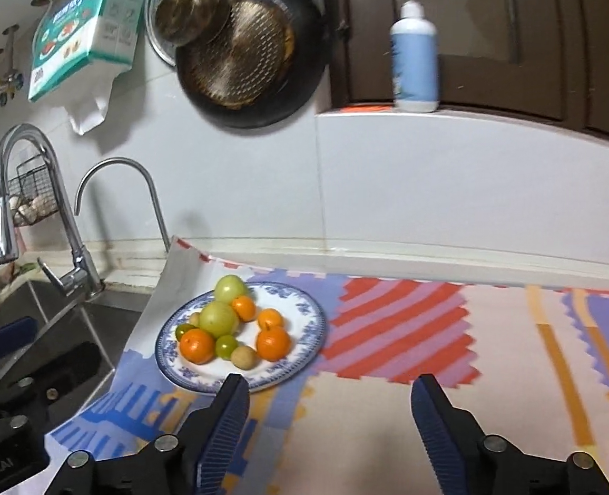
[request] depth of point (145, 251)
I need it in cm.
[reply] 60.7 cm
[request] Give an estimate of the distance between point (355, 177) and point (522, 119). I need it in cm.
[reply] 26.9 cm
[request] Compute the norm of the vector from point (248, 136) to point (288, 336). I need it in cm.
[reply] 28.9 cm
[request] How far would I have to move to get from point (531, 416) to point (145, 251) in a straight line? I need it in cm.
[reply] 68.3 cm
[request] Quick one: depth of point (522, 119)? I need it in cm.
[reply] 36.9 cm
